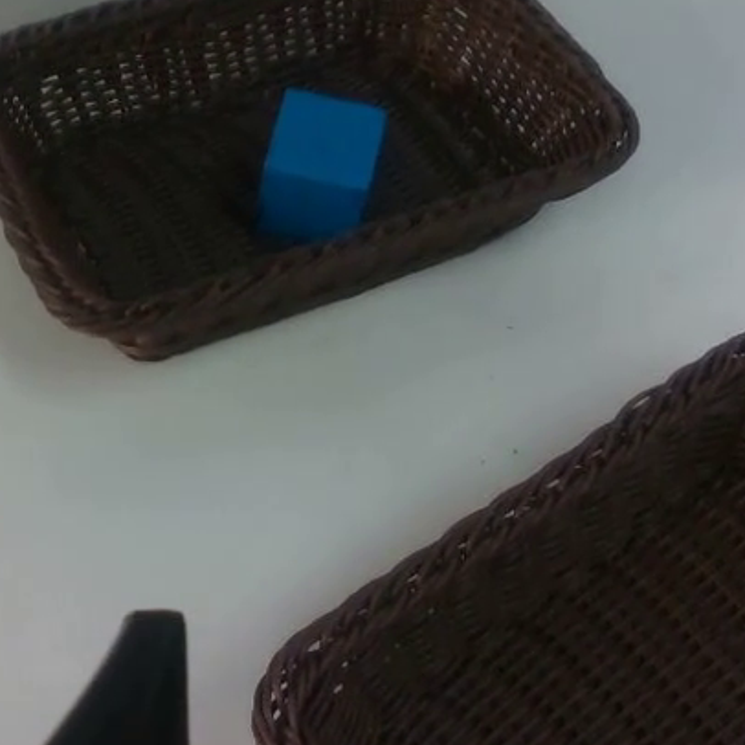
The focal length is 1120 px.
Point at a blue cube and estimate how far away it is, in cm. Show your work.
Position in the image: (325, 145)
Endpoints: (266, 157), (371, 184)
Apparent size = √((371 - 266)² + (184 - 157)²) = 108 px
Physical size ≈ 4.9 cm
Distance = focal length × physical size / apparent size = 1120 × 4.9 / 108 = 50.8 cm
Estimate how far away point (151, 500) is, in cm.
49.1
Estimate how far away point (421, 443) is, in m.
0.509
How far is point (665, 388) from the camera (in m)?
0.450
